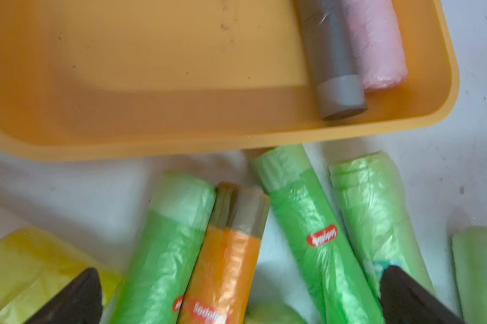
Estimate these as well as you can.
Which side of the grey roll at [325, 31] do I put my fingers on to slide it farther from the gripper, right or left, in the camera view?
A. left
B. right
A
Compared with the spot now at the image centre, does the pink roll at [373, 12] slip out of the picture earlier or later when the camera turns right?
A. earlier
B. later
B
